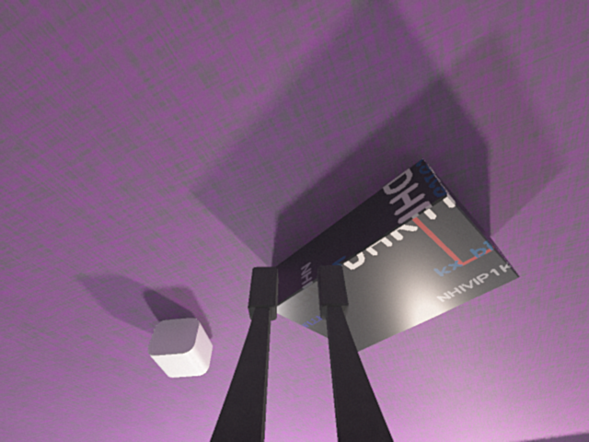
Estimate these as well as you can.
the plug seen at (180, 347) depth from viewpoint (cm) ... 19.6
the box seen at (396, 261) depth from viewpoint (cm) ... 13.7
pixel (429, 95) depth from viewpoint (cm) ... 11.7
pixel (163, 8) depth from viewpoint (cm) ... 9.7
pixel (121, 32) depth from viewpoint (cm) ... 10.1
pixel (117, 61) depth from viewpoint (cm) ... 10.6
